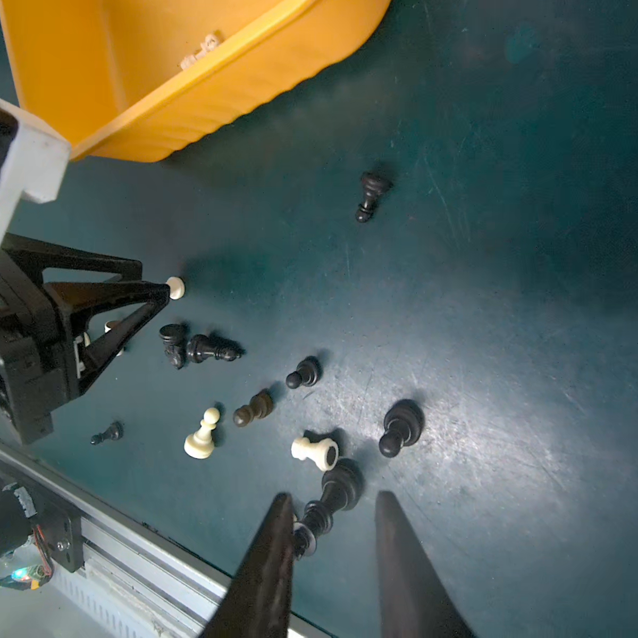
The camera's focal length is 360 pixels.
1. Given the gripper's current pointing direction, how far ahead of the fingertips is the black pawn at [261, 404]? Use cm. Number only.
12.9
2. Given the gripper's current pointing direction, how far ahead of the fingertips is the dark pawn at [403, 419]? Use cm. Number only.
8.9
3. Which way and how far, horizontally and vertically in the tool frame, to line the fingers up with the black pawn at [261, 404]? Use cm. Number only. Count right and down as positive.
(-4.3, 7.2)
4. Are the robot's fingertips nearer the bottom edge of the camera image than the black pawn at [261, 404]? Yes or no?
yes
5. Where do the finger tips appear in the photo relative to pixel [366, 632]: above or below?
above
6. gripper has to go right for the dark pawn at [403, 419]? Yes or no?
yes
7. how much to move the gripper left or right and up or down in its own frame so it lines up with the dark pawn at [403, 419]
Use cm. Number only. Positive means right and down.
(4.3, 4.8)
